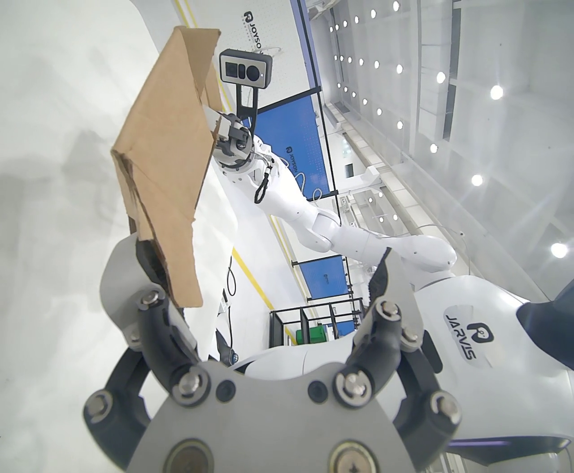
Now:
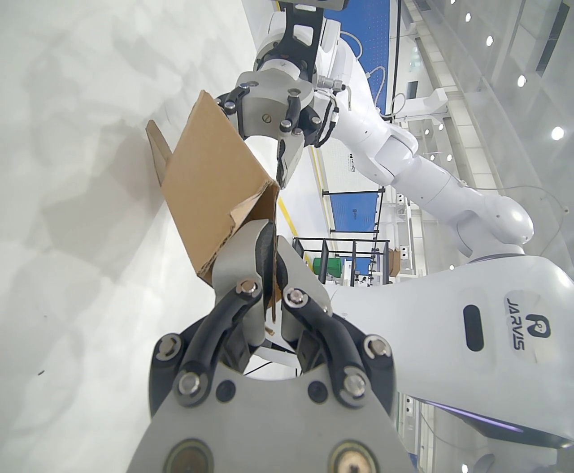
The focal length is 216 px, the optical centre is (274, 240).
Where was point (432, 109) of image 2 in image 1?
[369, 182]
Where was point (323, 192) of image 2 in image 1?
[292, 263]
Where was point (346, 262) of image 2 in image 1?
[328, 329]
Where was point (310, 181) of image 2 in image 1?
[278, 254]
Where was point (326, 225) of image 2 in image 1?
[301, 294]
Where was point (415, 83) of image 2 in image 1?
[350, 165]
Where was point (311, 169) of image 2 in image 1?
[276, 242]
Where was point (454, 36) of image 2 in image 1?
[372, 127]
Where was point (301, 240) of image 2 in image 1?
[278, 313]
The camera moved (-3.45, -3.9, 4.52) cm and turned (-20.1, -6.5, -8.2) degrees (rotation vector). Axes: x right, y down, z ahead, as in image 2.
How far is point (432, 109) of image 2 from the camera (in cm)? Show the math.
Match in image 1: (369, 182)
Lens distortion: too large to triangulate
Estimated depth ≈ 444.4 cm
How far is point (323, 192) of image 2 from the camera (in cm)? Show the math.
Match in image 1: (292, 263)
Lens distortion: small
Corrected for the turn = (292, 263) rotated by (20.1, 6.5, 8.2) degrees = (320, 190)
Shift in x = 320 - 323 = -3 px, too small to triangulate
Estimated depth ≈ 388.9 cm
